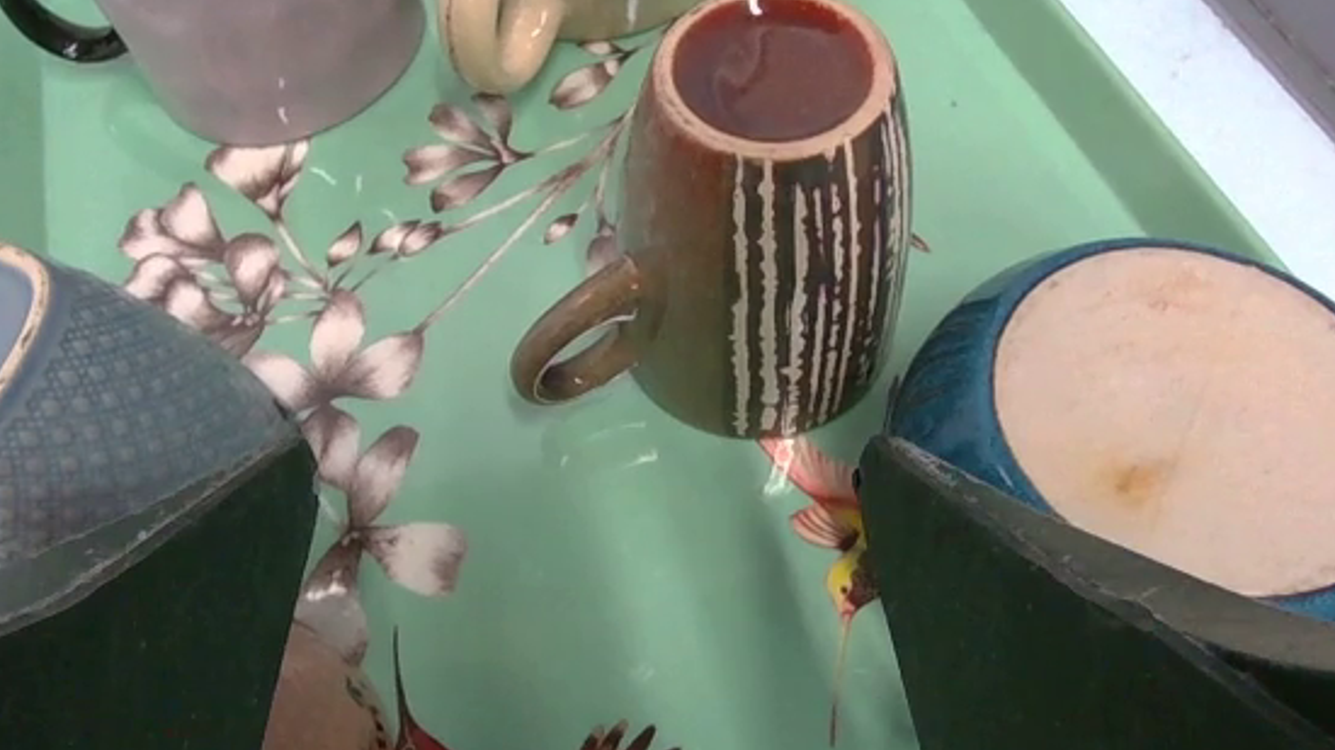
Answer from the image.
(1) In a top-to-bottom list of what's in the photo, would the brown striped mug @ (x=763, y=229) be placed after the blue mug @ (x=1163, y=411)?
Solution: No.
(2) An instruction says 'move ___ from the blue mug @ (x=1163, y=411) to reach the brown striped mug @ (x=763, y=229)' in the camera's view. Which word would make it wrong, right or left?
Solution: Right.
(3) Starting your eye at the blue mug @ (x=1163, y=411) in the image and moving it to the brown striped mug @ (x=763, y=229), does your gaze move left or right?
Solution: Left.
